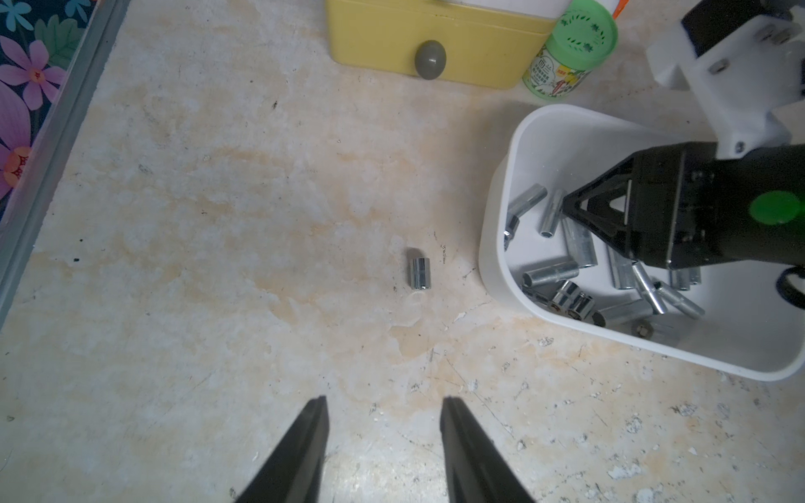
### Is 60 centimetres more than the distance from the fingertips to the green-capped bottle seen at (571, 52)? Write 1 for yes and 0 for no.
1

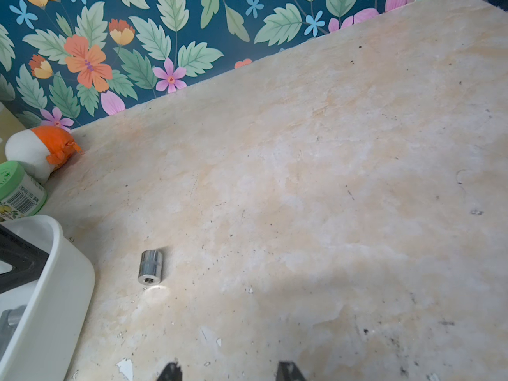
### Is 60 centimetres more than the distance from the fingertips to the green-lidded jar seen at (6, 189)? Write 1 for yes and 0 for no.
1

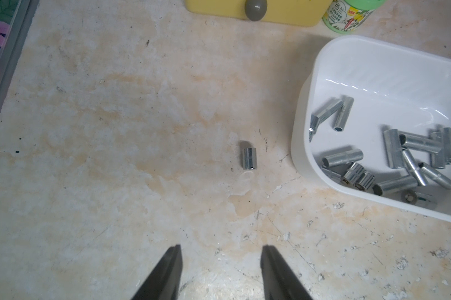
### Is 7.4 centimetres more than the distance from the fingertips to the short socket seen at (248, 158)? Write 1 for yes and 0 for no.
0

